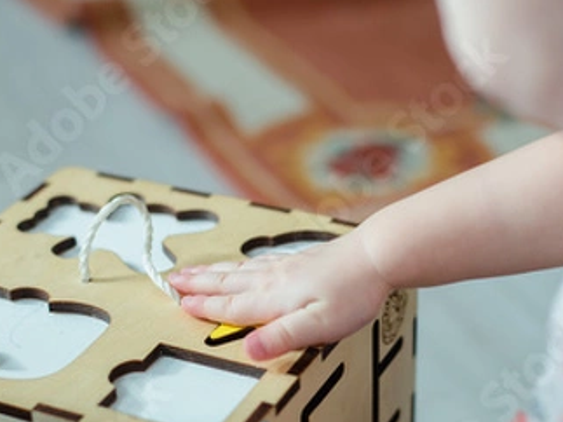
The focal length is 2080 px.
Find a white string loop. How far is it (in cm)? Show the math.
Position in the image: (145, 246)
Endpoints: (100, 211), (176, 302)
Apparent size = √((176 - 100)² + (302 - 211)²) = 119 px
Physical size ≈ 5.2 cm
Depth = focal length · physical size / apparent size = 2080 · 5.2 / 119 = 90.9 cm
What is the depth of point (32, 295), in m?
0.909
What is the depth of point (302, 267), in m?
0.879
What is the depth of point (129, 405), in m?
0.828
